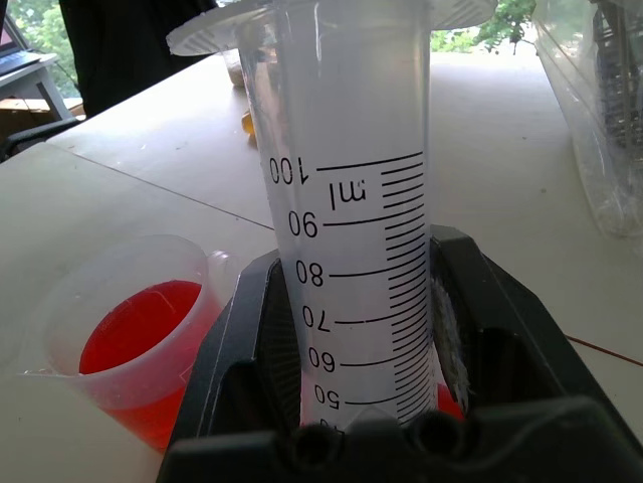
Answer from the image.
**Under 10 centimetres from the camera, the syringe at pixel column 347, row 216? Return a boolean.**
true

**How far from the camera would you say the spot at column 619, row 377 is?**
19.1 centimetres

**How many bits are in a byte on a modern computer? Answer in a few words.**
Eight bits

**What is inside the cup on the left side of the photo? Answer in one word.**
Liquid

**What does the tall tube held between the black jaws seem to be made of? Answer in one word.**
Plastic

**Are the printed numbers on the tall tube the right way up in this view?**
No, they're upside down

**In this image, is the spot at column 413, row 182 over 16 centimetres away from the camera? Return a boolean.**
false

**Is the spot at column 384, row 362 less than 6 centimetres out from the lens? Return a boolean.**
false

